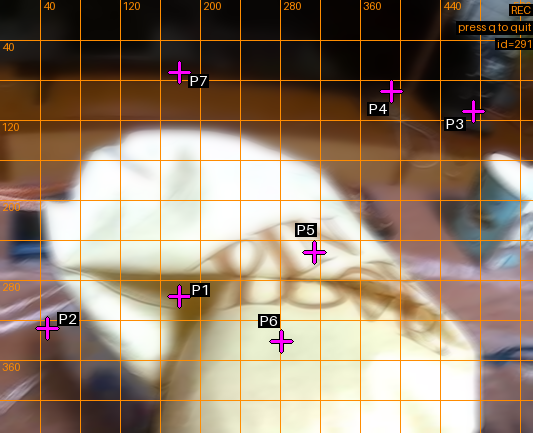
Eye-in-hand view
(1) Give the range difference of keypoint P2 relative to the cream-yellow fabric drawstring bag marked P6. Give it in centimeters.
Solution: Around 16.4cm deeper.
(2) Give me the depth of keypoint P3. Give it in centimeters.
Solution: I'd estimate 155.6cm.
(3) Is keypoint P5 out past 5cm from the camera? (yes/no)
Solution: Yes
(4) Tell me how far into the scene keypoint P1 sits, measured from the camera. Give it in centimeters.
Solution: That's 10.7cm.
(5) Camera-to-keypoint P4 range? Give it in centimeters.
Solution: Looks like 144.7cm.
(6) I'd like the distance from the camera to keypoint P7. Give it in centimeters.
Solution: Somewhere near 128.8cm.
